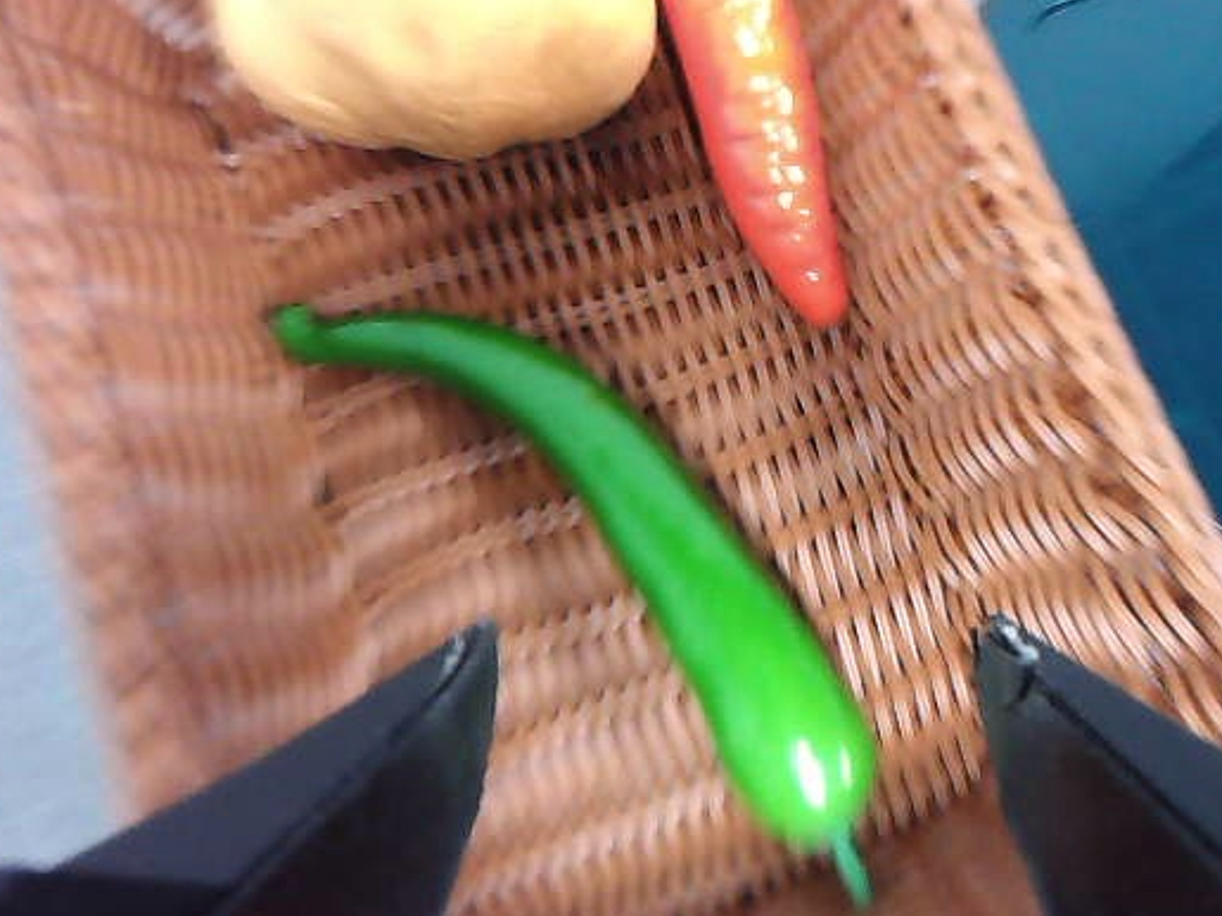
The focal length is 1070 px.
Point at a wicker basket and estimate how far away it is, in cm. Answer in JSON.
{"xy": [988, 461], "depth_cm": 23.7}
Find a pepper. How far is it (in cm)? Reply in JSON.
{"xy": [677, 542], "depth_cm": 22.1}
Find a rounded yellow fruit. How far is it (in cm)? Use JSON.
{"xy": [428, 8], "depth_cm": 21.7}
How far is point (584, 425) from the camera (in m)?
0.227
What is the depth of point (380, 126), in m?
0.234
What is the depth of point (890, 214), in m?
0.246
